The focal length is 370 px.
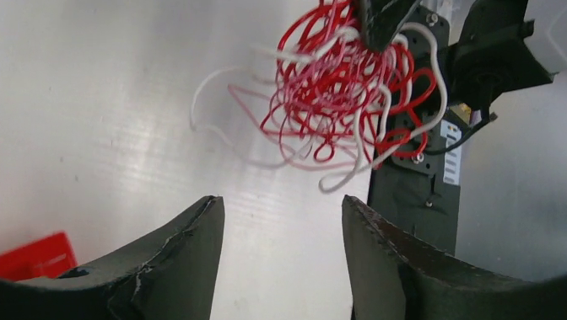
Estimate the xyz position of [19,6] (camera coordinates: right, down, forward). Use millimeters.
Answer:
(-186, -108, 256)

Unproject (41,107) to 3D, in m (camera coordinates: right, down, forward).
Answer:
(-0.170, -0.037, 0.256)

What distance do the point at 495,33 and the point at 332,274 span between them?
0.821 ft

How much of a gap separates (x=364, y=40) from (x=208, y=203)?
11.8 cm

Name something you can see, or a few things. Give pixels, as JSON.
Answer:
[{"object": "cables", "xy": [337, 90]}]

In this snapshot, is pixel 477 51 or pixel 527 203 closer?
pixel 477 51

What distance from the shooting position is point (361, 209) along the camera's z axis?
12.3 centimetres

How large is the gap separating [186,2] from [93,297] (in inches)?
12.07

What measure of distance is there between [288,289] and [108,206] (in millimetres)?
166

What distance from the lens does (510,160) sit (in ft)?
1.601

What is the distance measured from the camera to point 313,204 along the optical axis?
1.132 feet

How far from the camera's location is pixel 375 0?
17.6 cm

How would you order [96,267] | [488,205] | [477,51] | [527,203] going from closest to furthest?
[96,267], [477,51], [488,205], [527,203]

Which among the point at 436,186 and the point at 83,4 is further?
the point at 436,186

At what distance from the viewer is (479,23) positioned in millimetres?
308

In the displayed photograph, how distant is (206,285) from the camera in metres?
0.115

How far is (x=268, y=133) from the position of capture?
32.8cm

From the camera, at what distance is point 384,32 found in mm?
187
